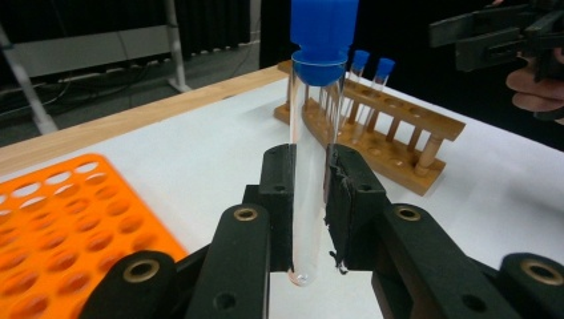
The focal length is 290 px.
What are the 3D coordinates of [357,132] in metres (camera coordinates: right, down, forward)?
(0.105, -0.039, 0.404)

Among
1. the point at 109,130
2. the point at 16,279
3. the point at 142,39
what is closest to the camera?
the point at 16,279

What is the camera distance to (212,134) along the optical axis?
40.0 centimetres

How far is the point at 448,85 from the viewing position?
2.951 feet

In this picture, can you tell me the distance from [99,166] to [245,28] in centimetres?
256.6

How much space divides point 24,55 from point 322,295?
1685mm

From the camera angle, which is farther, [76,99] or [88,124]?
[76,99]

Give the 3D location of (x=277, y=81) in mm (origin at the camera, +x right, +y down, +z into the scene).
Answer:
(-9, -152, 561)

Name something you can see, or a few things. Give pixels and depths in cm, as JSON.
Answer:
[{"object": "capped tube", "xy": [313, 160], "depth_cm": 7.6}]

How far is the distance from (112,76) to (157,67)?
1.041ft

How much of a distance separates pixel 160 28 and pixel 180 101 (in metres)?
1.37

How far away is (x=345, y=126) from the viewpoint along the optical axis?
16.36 inches

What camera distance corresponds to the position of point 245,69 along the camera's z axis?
7.249 ft

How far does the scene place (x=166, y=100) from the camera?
511 mm

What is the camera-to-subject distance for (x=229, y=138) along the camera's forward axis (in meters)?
0.40

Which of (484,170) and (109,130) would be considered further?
(109,130)

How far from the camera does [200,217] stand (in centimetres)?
28.6

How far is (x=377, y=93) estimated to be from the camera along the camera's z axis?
13.58 inches
